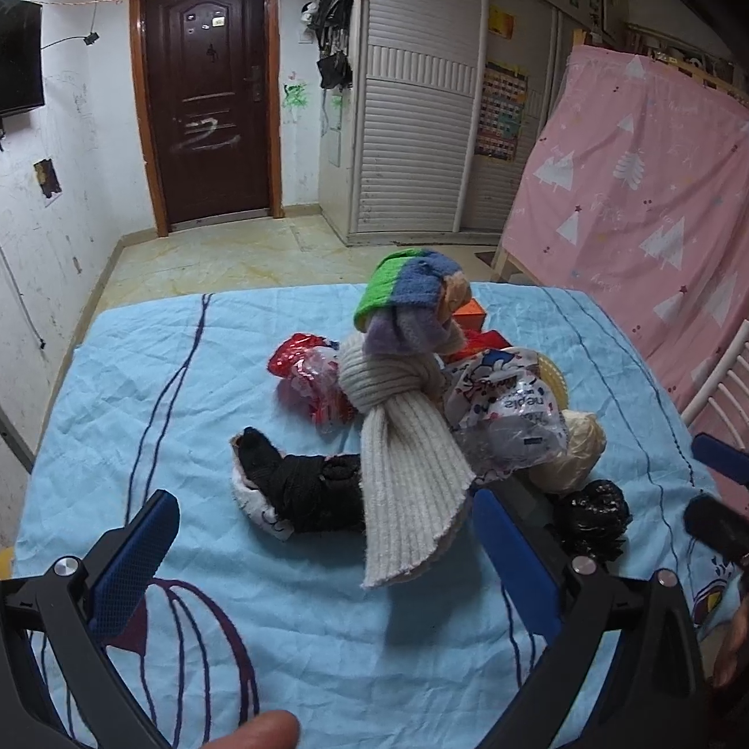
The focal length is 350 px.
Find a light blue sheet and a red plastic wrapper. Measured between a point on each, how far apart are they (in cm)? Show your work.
Light blue sheet: at (412, 664), depth ≈ 12.5 cm
Red plastic wrapper: at (306, 360), depth ≈ 21.1 cm
Gap in the image plane ≈ 15.4 cm
Depth gap = 21.1 − 12.5 = 8.6 cm
Straight-line distance = √(gap in the image plane² + depth gap²) = √(15.4² + 8.6²) = 17.6 cm
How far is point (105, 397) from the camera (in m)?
0.228
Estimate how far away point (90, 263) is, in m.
1.544
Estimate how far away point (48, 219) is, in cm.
105.5
